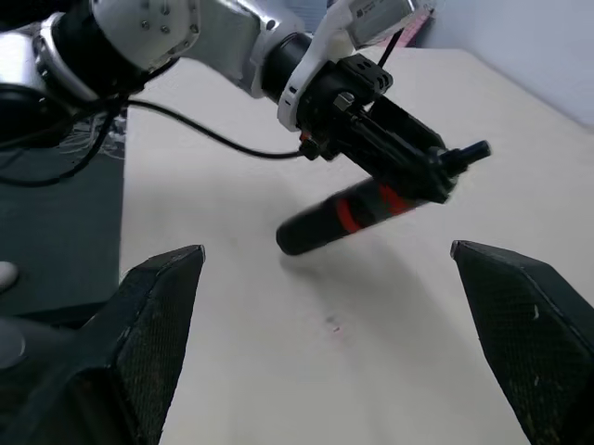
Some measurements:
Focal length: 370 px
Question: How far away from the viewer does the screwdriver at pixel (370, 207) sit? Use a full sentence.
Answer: Relative to the camera, the screwdriver at pixel (370, 207) sits at a depth of 0.245 meters.

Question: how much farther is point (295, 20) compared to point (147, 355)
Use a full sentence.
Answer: The additional distance from the camera to point (295, 20), beyond point (147, 355), is 0.158 meters.

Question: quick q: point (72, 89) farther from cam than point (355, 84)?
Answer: yes

